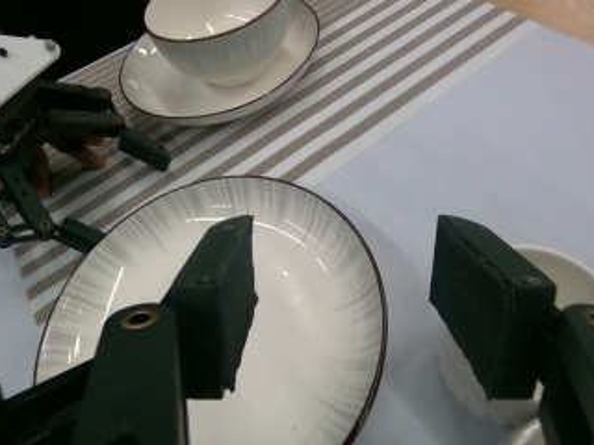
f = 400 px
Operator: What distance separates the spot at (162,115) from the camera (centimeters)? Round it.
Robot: 32 centimeters
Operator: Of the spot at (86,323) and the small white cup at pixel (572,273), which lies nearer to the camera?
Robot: the small white cup at pixel (572,273)
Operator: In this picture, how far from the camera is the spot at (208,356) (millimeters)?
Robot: 74 millimeters
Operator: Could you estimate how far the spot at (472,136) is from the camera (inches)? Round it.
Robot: 11 inches
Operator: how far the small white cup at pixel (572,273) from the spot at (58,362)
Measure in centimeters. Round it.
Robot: 25 centimeters
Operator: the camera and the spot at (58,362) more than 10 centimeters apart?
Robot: yes
